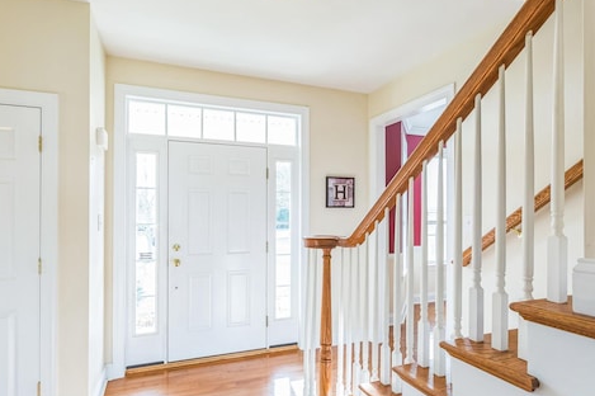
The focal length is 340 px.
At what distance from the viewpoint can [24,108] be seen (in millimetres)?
1856

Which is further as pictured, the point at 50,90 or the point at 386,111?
the point at 386,111

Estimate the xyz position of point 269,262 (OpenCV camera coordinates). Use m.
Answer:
(-0.28, 0.62, 3.20)

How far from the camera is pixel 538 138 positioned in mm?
1920

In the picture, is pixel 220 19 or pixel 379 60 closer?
pixel 220 19

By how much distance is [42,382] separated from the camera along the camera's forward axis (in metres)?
1.82

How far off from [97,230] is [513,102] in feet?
9.10

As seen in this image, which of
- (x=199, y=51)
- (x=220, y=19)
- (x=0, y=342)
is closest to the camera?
(x=0, y=342)

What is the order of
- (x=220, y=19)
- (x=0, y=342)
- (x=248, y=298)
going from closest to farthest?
(x=0, y=342)
(x=220, y=19)
(x=248, y=298)

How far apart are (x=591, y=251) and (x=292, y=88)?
2.92 m

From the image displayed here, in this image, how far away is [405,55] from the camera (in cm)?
275

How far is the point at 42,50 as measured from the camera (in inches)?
75.1

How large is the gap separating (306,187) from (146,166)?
1450 millimetres

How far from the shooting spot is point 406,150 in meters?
5.06

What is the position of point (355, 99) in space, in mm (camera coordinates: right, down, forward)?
(587, -1003, 3568)

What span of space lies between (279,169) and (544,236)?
2160 millimetres

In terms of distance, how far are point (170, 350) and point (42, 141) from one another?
1927mm

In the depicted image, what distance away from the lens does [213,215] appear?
3.02m

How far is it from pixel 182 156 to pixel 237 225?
2.57 feet

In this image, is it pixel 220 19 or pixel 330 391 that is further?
pixel 220 19

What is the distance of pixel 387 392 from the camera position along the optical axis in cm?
143

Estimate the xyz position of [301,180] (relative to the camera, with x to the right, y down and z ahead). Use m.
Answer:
(0.03, -0.16, 3.30)

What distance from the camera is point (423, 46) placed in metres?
2.62
